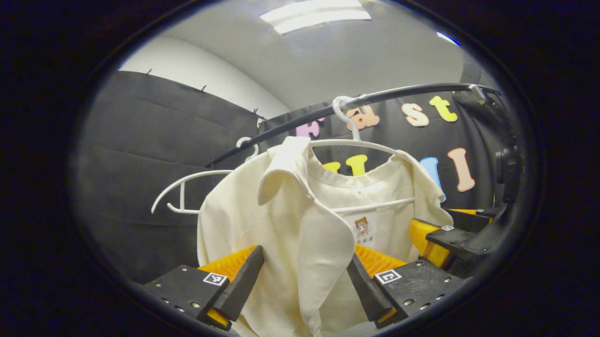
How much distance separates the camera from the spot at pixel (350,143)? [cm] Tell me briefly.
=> Roughly 19.7 cm.
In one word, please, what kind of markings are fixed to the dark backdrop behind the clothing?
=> Letters
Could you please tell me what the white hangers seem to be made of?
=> They seem to be made of plastic.
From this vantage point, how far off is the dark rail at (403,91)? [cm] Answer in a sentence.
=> It's 18.4 cm away.
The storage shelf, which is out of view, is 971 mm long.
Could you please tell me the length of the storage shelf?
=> It is 971 mm.
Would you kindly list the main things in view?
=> In view are a cream garment, white hangers, a dark rail, black and orange gripper fingers, colourful letters, a black backdrop and a ceiling light.
